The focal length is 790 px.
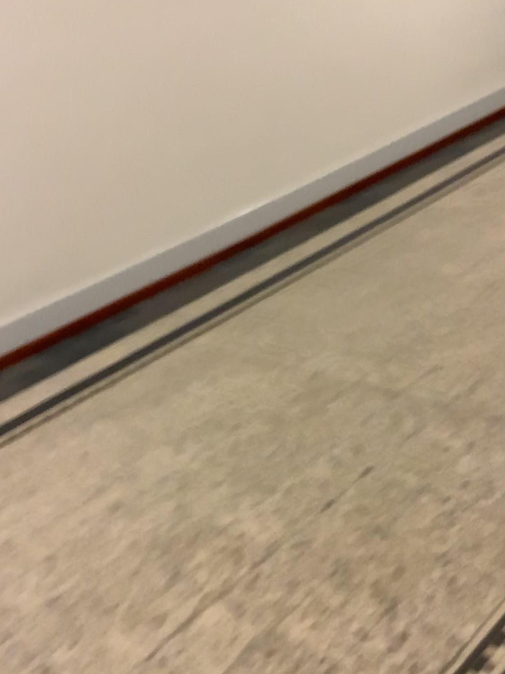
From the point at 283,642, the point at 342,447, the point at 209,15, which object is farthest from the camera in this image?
the point at 209,15

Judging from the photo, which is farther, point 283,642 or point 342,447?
point 342,447

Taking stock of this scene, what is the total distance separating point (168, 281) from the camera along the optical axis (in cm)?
446

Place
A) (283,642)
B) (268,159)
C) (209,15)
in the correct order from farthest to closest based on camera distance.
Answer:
(268,159), (209,15), (283,642)

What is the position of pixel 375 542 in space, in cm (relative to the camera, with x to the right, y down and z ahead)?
(32, 54, 203)

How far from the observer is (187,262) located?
4506 mm

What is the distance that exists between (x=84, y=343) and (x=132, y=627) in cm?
211

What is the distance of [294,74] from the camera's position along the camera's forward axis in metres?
4.82

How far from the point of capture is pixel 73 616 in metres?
2.07

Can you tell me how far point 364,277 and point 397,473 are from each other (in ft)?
5.39

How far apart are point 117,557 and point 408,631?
2.97 ft

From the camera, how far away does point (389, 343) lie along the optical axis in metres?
3.05

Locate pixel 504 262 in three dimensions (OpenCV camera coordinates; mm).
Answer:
(1138, -336, 3532)

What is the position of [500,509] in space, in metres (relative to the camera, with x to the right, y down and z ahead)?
(0.65, 0.45, 2.03)

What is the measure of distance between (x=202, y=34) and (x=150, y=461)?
269 centimetres

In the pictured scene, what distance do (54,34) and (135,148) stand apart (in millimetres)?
675

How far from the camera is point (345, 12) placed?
4.90 metres

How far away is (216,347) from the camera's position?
11.3ft

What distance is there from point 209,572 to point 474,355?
1.29m

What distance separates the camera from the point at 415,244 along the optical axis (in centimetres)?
403

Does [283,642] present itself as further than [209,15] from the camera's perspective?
No

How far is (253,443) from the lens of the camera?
264cm
